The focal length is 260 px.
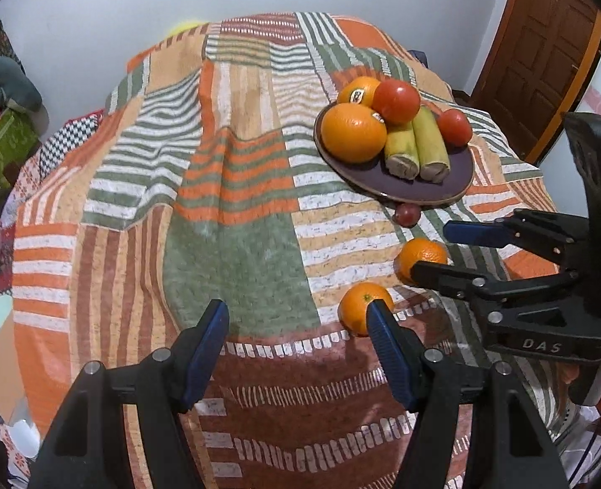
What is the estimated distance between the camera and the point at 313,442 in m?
0.110

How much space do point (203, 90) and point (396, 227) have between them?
29.6cm

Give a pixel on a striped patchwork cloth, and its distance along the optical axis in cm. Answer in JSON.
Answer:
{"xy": [231, 227], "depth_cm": 21.3}

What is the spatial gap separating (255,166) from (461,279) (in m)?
0.205

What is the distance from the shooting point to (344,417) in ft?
0.423

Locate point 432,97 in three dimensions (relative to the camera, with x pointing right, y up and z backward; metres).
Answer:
(0.274, 0.302, -0.419)

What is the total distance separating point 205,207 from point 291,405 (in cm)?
16.6

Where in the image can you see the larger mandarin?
[424,254]

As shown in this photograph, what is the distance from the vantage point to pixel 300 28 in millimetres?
428

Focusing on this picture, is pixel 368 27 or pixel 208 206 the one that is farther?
pixel 368 27

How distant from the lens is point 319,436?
0.115 m

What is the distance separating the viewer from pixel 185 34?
338 millimetres

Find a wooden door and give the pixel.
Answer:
(545, 59)

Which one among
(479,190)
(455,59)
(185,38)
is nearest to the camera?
(479,190)

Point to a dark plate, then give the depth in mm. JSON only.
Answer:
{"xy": [432, 188], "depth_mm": 239}

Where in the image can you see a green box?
(1,143)

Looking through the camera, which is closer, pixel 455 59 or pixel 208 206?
pixel 208 206

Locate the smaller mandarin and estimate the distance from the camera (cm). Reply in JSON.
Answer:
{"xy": [359, 306], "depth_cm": 15.1}

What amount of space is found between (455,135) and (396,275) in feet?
0.628

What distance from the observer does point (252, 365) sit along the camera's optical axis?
0.137 metres

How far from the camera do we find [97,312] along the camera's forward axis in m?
0.159

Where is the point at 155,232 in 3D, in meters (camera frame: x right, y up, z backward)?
(-0.108, 0.008, -0.171)

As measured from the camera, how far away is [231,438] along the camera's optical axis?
0.121m
